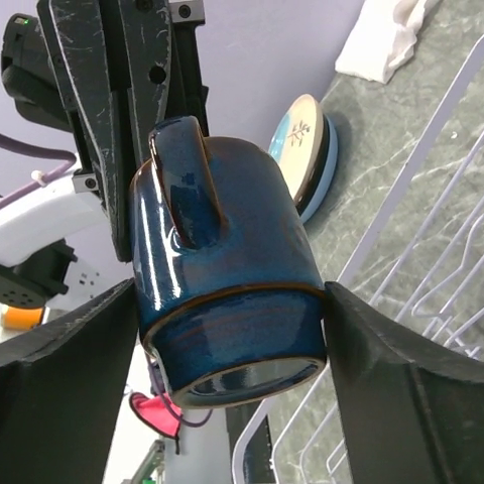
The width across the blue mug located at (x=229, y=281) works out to 5.7 centimeters.
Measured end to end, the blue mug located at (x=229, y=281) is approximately 9.1 centimeters.
